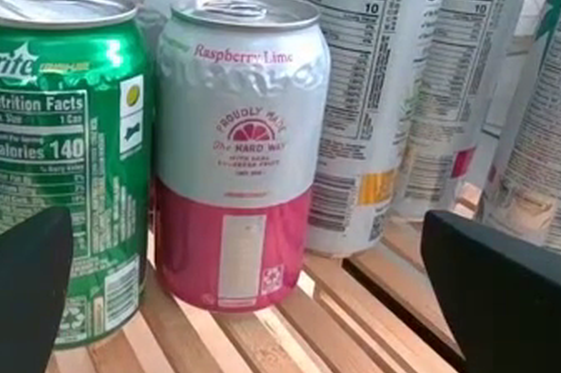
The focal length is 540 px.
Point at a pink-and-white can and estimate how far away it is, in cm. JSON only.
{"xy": [242, 44], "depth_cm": 17.3}
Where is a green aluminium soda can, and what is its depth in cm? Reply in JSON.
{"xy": [50, 67], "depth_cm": 15.1}
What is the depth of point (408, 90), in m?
0.231
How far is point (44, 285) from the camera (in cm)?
8.9
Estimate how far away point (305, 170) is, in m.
0.199
